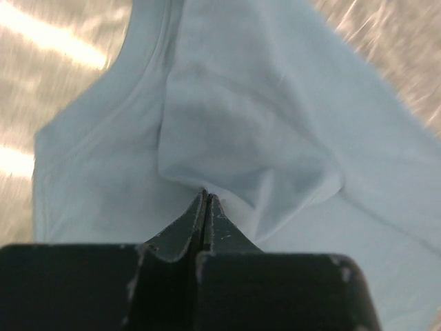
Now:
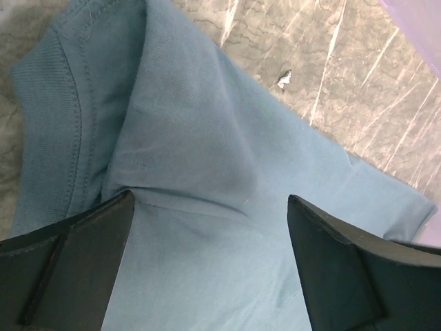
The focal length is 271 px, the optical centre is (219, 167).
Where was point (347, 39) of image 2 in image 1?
out of view
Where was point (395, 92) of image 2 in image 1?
out of view
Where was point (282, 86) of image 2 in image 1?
out of view
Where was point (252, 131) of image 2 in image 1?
out of view
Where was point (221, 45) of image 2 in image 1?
out of view
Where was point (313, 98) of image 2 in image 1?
out of view
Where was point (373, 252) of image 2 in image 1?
on the gripper
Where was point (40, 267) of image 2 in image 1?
on the gripper
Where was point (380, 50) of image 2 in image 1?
out of view
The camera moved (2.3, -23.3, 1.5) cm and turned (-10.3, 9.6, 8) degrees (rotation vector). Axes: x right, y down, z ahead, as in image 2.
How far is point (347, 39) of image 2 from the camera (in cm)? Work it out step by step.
Match in image 1: out of view, so can't triangulate
Depth by eye ≈ 21.5 cm
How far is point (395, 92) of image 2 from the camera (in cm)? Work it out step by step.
Match in image 1: out of view, so can't triangulate
Depth by eye ≈ 29.3 cm
